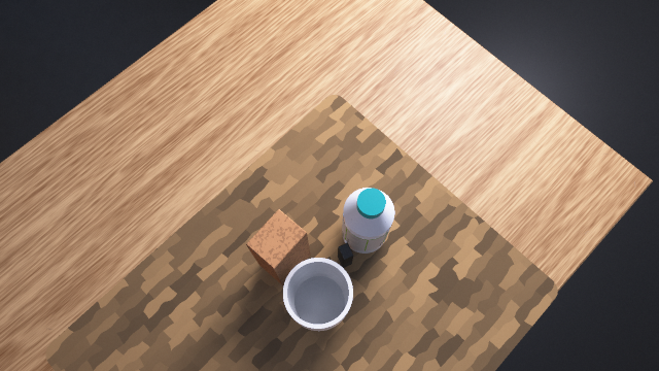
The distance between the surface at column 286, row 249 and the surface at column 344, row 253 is 8.5 cm.
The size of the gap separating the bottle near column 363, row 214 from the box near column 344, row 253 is 0.7 cm.
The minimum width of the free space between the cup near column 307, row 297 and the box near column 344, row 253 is 1.2 cm.
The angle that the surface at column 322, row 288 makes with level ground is 0 deg.
